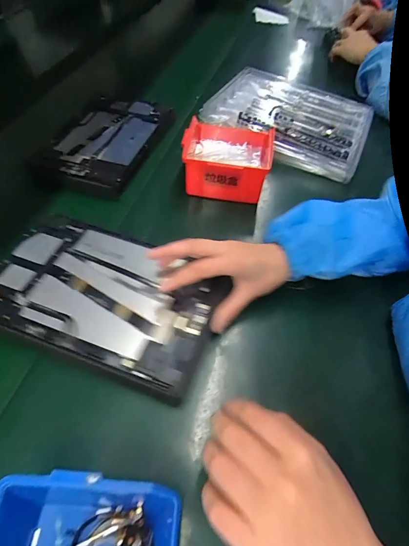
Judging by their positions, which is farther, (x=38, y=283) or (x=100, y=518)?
(x=38, y=283)

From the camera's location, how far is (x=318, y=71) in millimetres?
815

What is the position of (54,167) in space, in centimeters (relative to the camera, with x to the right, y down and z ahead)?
(-22.6, -15.9, 48.6)

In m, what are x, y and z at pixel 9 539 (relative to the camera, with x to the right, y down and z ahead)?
(-0.146, 0.200, 0.242)

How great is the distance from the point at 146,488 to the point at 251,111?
56.9 centimetres

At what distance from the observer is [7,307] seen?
336 mm

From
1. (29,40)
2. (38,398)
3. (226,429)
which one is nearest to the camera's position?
(226,429)

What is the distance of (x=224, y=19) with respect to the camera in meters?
1.01

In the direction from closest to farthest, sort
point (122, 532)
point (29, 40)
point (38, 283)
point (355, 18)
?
point (122, 532) → point (38, 283) → point (355, 18) → point (29, 40)

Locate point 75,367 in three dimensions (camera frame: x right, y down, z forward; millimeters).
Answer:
(-134, 98, 336)

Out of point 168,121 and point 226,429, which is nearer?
point 226,429

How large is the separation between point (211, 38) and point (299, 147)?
72.0 cm

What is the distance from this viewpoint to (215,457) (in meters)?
0.21

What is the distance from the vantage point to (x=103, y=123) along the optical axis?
563 mm

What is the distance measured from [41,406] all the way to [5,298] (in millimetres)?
119

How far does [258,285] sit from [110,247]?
0.19 metres

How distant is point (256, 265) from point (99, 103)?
1.573ft

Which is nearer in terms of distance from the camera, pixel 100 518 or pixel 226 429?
pixel 226 429

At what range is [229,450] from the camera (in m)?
0.20

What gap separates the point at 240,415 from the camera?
222 millimetres

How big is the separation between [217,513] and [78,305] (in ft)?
0.80

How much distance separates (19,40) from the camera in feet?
2.89

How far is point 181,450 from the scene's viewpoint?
1.069ft
